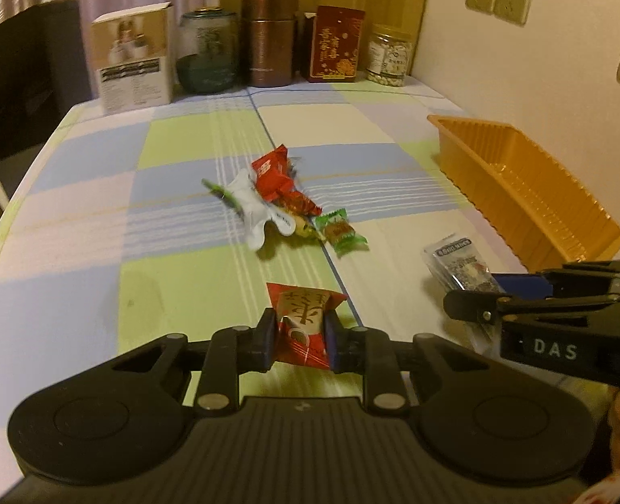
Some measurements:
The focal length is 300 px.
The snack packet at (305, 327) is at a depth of 13.4 cm.
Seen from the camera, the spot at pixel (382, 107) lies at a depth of 50.0 cm.
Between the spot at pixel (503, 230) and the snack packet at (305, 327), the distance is 26.8 cm.
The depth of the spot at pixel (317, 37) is 47.5 cm.
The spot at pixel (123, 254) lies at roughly 22.9 cm from the camera.
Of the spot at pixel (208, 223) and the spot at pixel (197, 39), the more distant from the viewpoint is the spot at pixel (197, 39).
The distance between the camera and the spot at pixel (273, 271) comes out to 23.9 cm.
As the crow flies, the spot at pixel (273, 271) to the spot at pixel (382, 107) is 41.8 cm.
